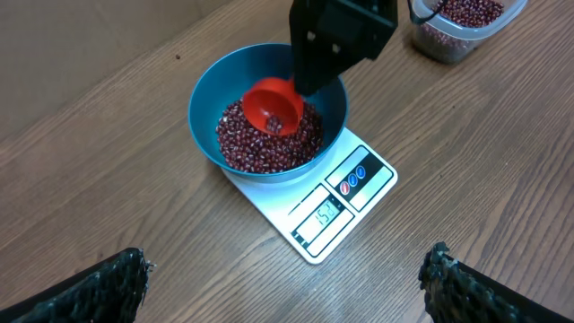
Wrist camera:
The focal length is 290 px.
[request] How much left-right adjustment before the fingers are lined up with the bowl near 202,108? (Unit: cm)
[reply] From here, 9.6 cm to the left.
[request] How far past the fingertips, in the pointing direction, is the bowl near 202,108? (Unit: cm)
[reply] 24.9 cm along the approach axis.
